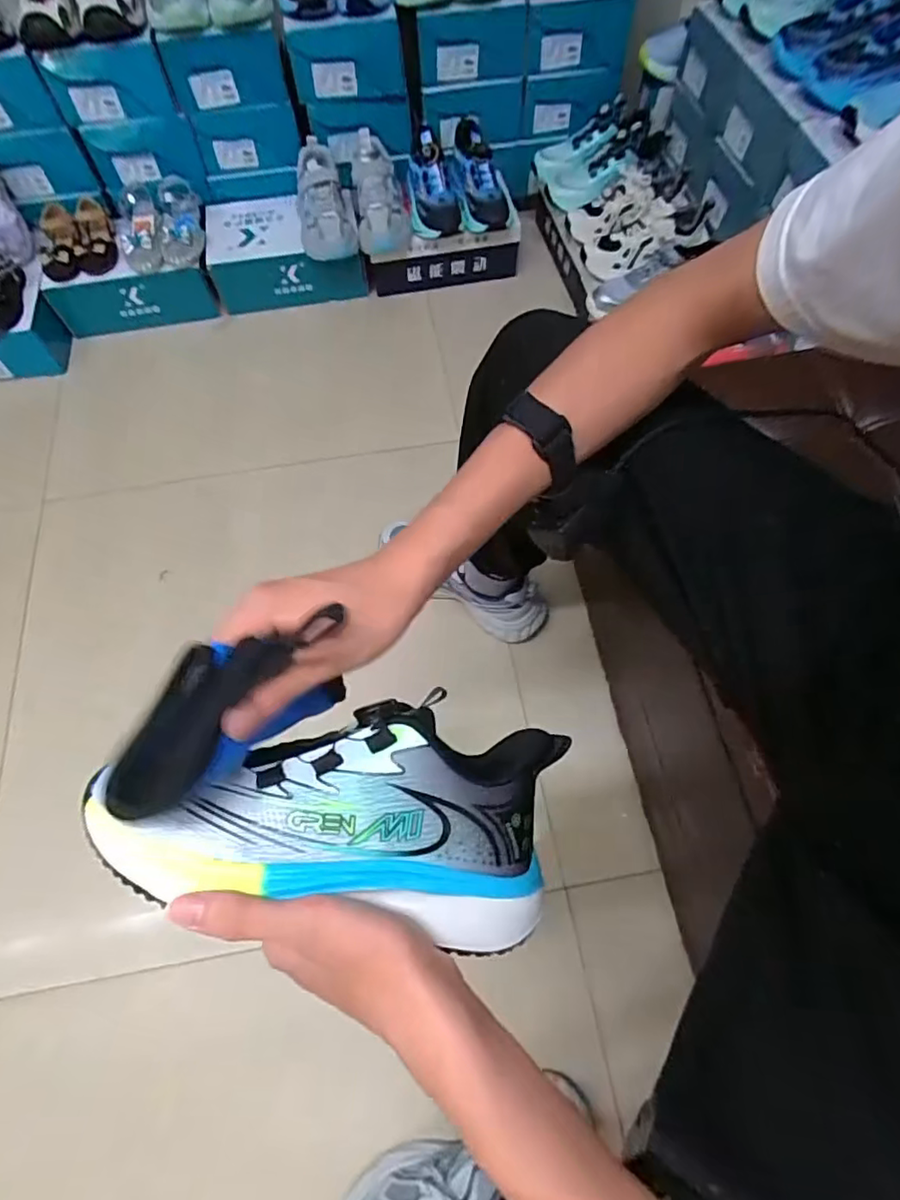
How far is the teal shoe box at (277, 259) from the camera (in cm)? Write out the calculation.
Endpoints: (205, 259), (363, 260)
Real size ≈ 35.3 cm
Apparent size = √((363 - 205)² + (260 - 259)²) = 158 px
Focal length ≈ 580 px
Depth = focal length · real size / apparent size = 580 · 35.3 / 158 = 129.6 cm
